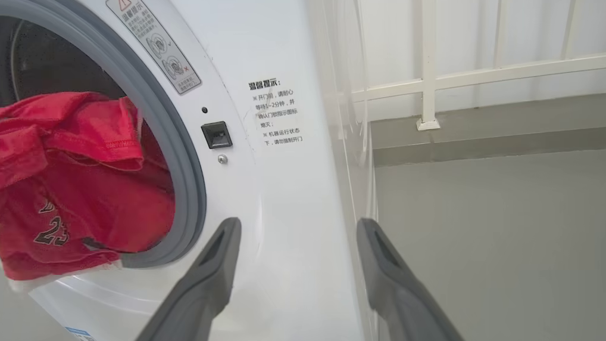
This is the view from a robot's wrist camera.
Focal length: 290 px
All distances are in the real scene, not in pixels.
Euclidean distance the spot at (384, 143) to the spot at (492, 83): 38.2cm
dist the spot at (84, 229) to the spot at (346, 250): 26.0cm
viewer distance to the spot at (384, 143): 89.6cm
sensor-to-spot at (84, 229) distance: 27.9cm
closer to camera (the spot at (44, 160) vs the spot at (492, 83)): the spot at (44, 160)
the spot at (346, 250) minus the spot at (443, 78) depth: -60.9cm
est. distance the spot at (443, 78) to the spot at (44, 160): 91.0cm
